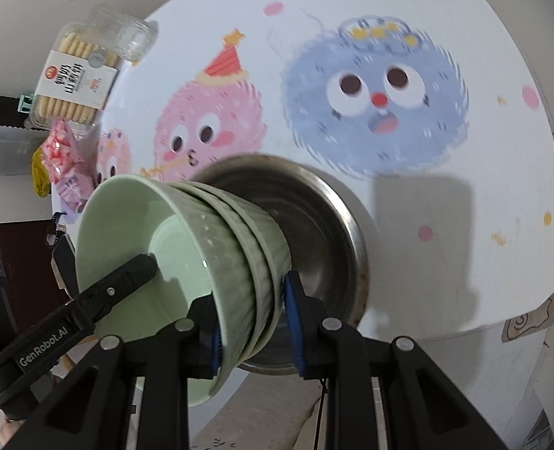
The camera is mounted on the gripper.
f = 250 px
What's the depth to the green bowls near (224,243)? Answer in a sentence. Write 'can't see it' for anything that's not in the picture.
The green bowls near (224,243) have a depth from the camera of 9.5 cm.
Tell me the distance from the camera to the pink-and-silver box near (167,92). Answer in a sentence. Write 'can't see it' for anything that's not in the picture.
can't see it
